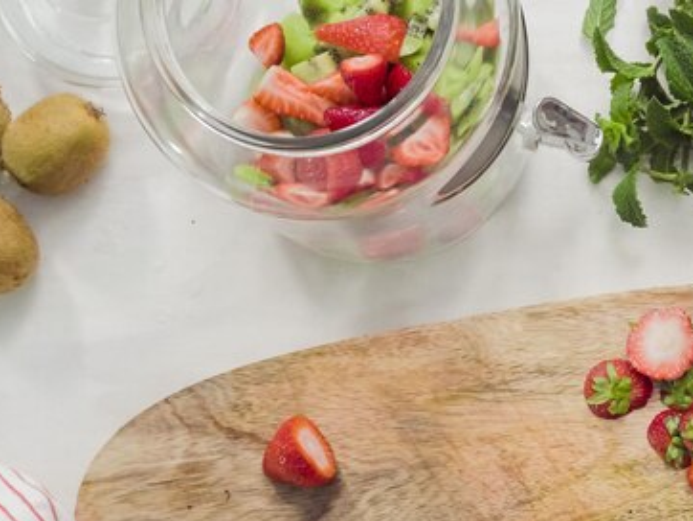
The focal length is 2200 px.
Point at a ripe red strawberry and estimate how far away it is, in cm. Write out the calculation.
Pixel: (366, 35)
Endpoints: (316, 33), (406, 35)
Size in pixels = sqrt((406 - 316)^2 + (35 - 33)^2) = 90 px
Real size ≈ 4.5 cm
Depth = focal length * real size / size in pixels = 2200 * 4.5 / 90 = 110.0 cm
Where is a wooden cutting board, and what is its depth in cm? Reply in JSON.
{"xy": [477, 477], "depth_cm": 119.0}
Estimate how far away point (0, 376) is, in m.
1.22
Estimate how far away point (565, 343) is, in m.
1.20
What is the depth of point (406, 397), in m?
1.19
